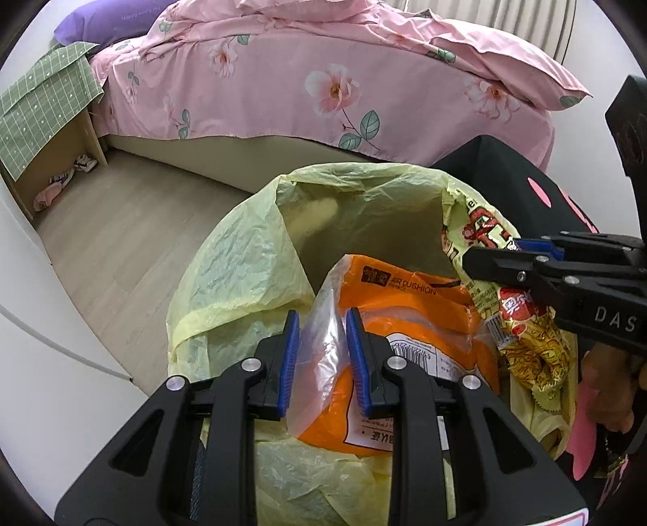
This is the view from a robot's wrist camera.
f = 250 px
Query: Quick one: the spot at [177, 155] or the spot at [155, 306], which is farther out from the camera?
Result: I think the spot at [177, 155].
Query: what is the distance from camera to the spot at [326, 68] minus the distance to the spot at [470, 107]
(in meters)
Result: That's about 0.060 metres.
Query: distance from camera to the spot at [133, 172] in meters?
Result: 0.893 metres.
Query: How far is the spot at [145, 184] from where the picture was taken in meters?
Result: About 0.852 metres.
Query: What's the camera's distance to the spot at [157, 363] in meters?
Result: It's about 0.510 metres away.
